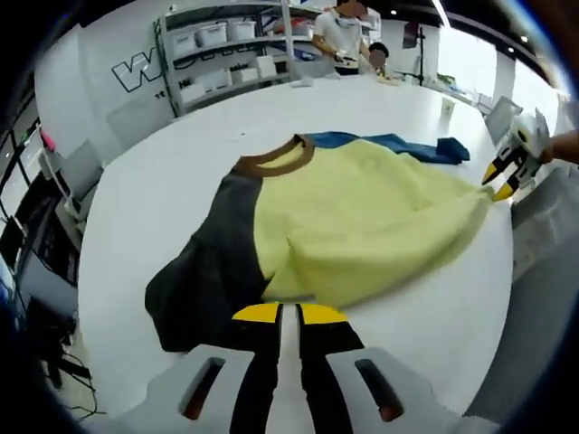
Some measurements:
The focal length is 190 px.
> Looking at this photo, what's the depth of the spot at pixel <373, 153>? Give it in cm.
28.0
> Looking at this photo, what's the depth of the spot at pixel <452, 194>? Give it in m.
0.216
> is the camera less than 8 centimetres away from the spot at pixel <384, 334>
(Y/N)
N
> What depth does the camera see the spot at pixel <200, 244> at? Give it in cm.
15.7
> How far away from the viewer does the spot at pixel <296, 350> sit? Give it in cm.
12.7
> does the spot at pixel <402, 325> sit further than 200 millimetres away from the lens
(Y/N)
N
